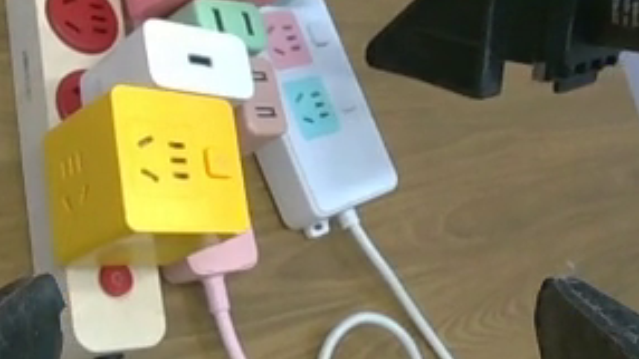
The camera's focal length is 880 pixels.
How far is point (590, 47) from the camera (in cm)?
41.0
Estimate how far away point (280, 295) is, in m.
0.476
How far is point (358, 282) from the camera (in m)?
0.521
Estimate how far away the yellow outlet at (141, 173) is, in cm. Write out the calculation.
Physical span: about 7.8 cm
Edge pixels: (49, 180), (240, 167)
Span in pixels = sqrt((240 - 49)^2 + (180 - 167)^2) = 191 px
Depth = focal length * physical span / span in pixels = 880 * 7.8 / 191 = 35.9 cm
